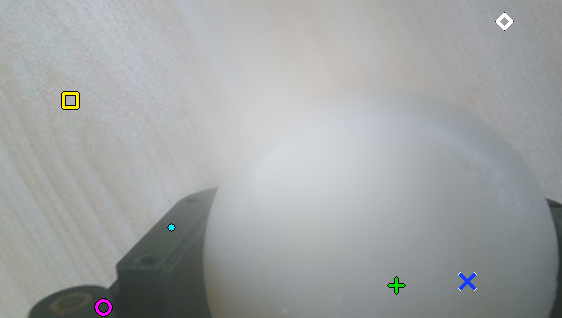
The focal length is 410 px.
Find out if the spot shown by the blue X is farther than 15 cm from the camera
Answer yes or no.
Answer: no
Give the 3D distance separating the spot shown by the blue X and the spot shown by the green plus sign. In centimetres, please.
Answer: 1.2 cm
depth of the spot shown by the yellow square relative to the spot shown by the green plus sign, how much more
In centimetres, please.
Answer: 4.3 cm
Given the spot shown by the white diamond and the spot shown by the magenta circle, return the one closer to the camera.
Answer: the spot shown by the magenta circle
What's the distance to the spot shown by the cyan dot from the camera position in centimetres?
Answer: 7.9 cm
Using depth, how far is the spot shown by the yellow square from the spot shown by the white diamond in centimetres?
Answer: 10.8 cm
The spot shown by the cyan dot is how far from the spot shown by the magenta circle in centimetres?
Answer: 1.9 cm
